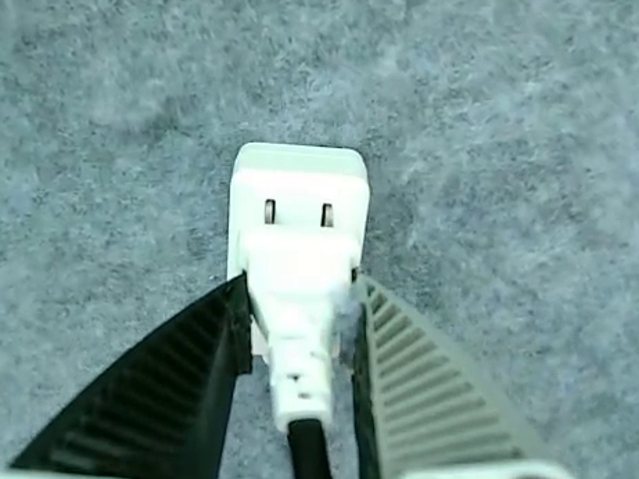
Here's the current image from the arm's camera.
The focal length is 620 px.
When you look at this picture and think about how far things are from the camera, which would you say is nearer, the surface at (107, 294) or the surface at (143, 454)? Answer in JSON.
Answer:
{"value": "surface at (143, 454)"}
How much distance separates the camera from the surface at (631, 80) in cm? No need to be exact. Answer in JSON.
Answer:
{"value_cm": 9}
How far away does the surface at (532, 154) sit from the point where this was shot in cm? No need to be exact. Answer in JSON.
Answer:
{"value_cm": 10}
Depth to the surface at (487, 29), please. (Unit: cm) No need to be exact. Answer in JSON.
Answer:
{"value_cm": 9}
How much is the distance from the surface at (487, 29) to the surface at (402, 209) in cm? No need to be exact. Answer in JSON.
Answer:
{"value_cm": 3}
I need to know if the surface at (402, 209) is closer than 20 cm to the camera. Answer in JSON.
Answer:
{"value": true}
